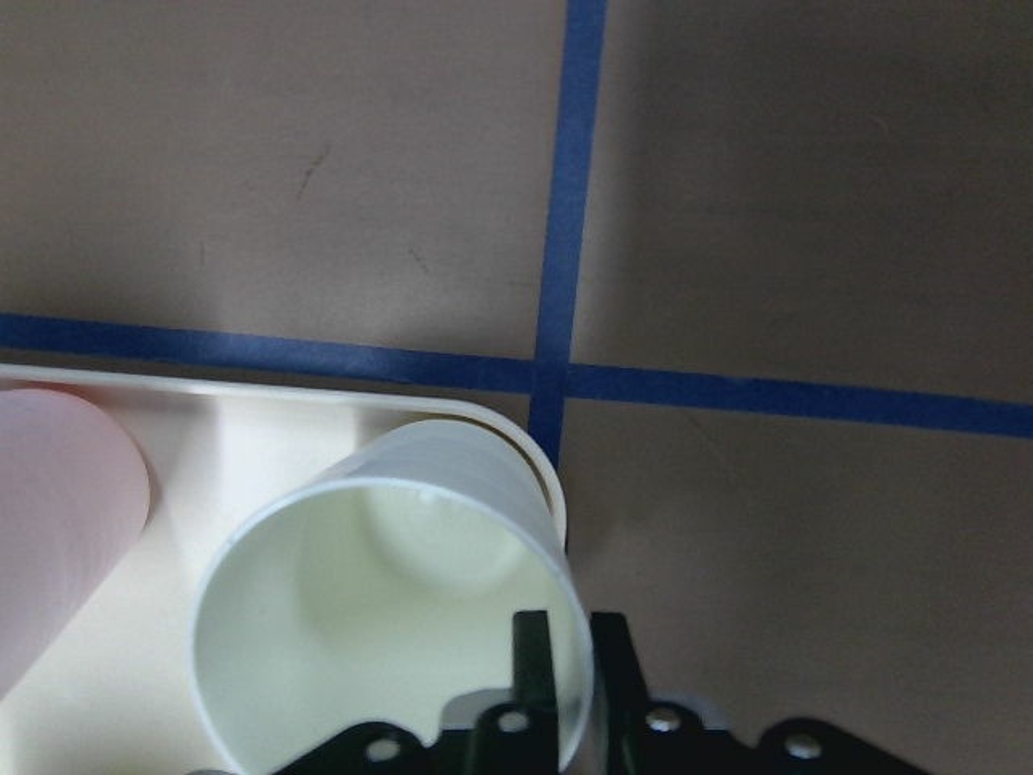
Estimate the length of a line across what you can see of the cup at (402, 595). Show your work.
True size ≈ 7.1 cm
Edge pixels: (198, 600), (574, 592)
Size in the image = √((574 - 198)² + (600 - 592)²) = 376 px
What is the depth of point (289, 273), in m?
0.208
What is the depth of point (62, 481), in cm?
17.6
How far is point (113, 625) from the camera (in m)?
0.234
